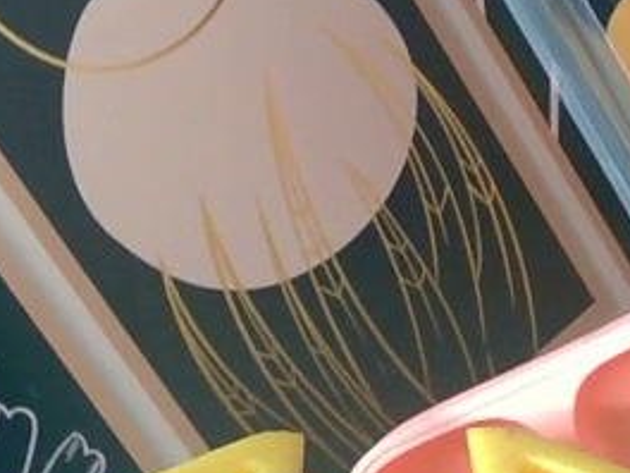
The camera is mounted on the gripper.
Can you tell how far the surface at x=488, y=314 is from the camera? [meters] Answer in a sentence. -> The camera sees the surface at x=488, y=314 at a depth of 0.729 meters.
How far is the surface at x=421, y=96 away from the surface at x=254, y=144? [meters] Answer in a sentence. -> The surface at x=421, y=96 and the surface at x=254, y=144 sit about 0.135 meters from each other.
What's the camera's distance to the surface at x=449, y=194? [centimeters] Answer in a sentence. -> The surface at x=449, y=194 appears at a camera distance of 71.5 centimeters.
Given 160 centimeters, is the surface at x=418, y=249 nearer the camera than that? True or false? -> true
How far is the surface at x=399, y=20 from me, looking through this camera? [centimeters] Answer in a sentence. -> The surface at x=399, y=20 lies at roughly 69.6 centimeters from the camera.
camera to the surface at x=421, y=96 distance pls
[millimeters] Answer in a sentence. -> The camera sees the surface at x=421, y=96 at a depth of 704 millimeters.
